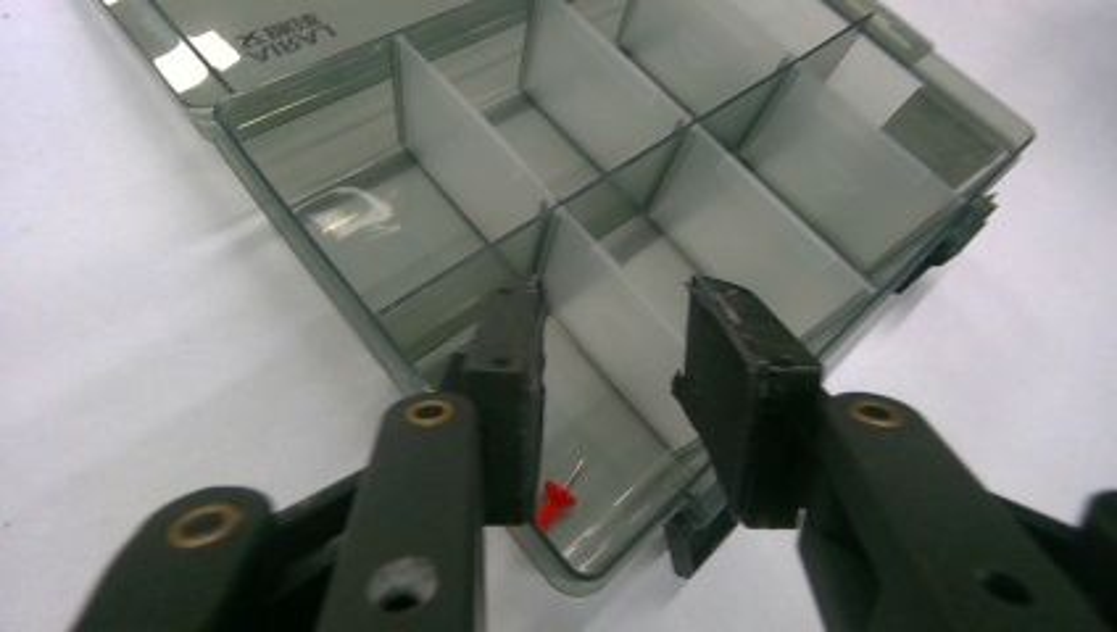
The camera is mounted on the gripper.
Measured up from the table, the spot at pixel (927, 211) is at 3 cm.
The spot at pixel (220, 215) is 0 cm above the table.
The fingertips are 5 cm off the table.
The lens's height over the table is 15 cm.
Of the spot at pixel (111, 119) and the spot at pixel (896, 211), the spot at pixel (896, 211) is higher.
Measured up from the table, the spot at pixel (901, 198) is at 3 cm.
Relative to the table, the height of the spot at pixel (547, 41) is 3 cm.
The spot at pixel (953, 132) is 3 cm above the table.
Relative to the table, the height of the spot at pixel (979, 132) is 3 cm.
